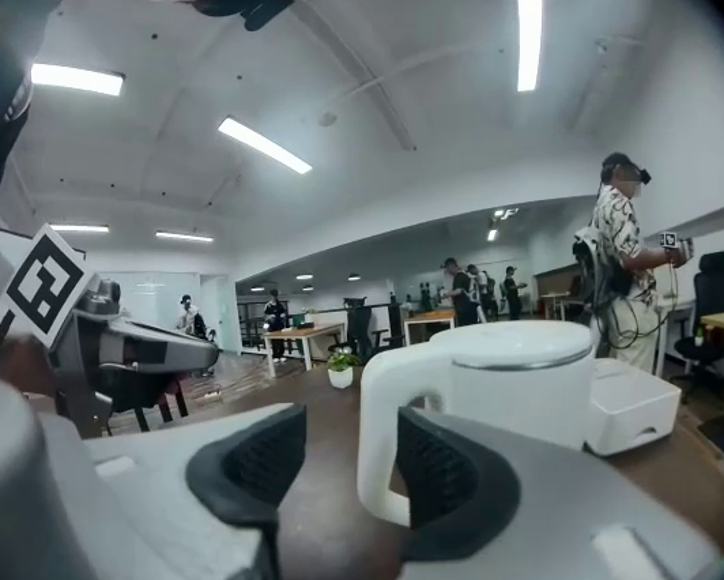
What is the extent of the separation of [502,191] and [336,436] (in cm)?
332.8

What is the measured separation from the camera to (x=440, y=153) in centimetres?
278.2

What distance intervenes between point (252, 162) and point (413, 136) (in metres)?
2.606

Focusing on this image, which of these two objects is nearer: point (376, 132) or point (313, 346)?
point (376, 132)

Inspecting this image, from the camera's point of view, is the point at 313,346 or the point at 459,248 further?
the point at 459,248

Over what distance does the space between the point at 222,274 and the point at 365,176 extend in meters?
4.486

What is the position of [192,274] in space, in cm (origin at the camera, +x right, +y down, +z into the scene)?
(-433.9, -46.7, 435.8)

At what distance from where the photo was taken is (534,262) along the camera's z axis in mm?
4334

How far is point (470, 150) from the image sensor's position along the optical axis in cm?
257.7

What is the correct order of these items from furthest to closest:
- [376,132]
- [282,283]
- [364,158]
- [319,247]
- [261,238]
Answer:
[282,283] → [261,238] → [319,247] → [364,158] → [376,132]

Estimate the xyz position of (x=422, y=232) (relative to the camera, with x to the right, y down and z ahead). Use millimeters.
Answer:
(1599, -1535, 5280)

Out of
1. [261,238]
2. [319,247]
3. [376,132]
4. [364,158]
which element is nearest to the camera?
[376,132]

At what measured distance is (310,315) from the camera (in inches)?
146.71

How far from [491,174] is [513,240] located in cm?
288.7

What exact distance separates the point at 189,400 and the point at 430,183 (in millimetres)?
4862

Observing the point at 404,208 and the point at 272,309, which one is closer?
the point at 404,208

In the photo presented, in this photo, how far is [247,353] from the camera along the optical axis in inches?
207.73

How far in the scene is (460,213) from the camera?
2737 mm

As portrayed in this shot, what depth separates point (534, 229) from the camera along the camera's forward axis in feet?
14.178

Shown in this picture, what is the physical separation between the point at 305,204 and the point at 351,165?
1229 mm

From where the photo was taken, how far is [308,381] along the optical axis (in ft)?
2.705

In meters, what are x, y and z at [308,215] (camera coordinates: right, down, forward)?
(-1.076, -1.516, 3.989)

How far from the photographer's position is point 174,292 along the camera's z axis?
396.5 cm
